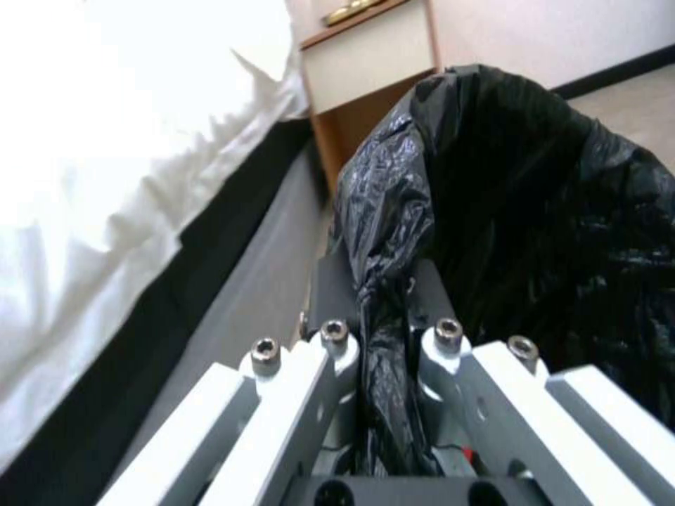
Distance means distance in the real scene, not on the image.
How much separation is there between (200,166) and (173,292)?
0.152m

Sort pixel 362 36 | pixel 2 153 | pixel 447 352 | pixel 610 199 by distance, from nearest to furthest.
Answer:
pixel 447 352 → pixel 610 199 → pixel 2 153 → pixel 362 36

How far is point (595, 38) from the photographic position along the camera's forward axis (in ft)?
3.732

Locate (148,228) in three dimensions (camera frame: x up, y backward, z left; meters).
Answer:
(0.021, -0.409, 0.227)

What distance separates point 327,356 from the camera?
87mm

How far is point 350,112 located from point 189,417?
1357 mm

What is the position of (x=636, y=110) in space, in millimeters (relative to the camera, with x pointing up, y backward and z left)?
(319, -1017, -906)

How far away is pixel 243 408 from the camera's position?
0.275 feet

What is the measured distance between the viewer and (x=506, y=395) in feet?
0.233

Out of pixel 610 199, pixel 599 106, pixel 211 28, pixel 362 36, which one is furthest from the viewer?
pixel 599 106

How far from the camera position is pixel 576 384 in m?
0.075

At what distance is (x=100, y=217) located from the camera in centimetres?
35.0

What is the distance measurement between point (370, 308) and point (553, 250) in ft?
0.489

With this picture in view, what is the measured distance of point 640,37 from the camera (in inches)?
43.97

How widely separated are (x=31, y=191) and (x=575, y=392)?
1.327ft

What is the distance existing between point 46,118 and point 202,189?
228mm

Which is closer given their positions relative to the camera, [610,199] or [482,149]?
[482,149]

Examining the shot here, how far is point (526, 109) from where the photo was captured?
0.522 feet

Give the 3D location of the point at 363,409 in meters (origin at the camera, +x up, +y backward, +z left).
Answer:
(-0.034, -0.098, -0.008)

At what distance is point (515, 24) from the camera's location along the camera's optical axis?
115.9 centimetres

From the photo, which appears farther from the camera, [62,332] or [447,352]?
[62,332]

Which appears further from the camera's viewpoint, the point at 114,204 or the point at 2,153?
the point at 114,204

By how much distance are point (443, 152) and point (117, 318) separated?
14.69 inches
